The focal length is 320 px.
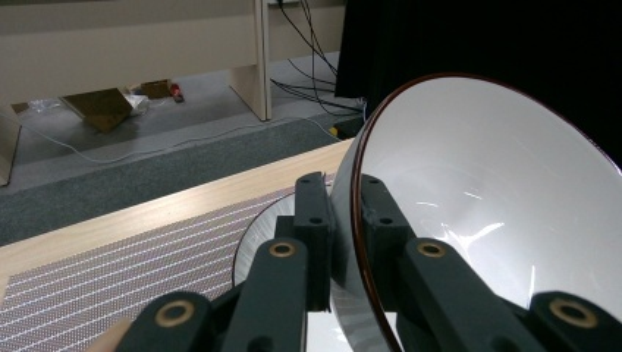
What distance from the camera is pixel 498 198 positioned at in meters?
0.175

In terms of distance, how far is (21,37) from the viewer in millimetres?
1079

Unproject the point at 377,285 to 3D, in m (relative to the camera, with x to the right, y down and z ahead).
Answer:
(0.017, 0.027, 0.079)

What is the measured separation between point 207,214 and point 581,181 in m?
0.300

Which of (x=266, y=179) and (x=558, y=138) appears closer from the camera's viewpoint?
(x=558, y=138)

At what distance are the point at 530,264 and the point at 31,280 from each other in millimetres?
366

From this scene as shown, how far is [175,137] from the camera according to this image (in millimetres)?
1625

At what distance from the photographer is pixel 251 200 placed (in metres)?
0.350

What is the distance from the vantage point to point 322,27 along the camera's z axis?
160.6cm

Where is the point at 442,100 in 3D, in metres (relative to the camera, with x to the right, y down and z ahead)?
(0.064, -0.037, 0.154)

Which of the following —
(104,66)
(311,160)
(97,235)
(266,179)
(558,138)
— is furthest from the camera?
(104,66)

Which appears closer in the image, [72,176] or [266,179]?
[266,179]

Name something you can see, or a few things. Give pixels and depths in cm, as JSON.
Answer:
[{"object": "bowl", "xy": [486, 198], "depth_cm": 17.7}]

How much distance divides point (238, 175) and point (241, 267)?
0.184 meters

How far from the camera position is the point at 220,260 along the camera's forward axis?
288 mm

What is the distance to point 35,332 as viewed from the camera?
23.4 cm

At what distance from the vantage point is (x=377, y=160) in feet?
0.531

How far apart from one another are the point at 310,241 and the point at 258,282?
21mm
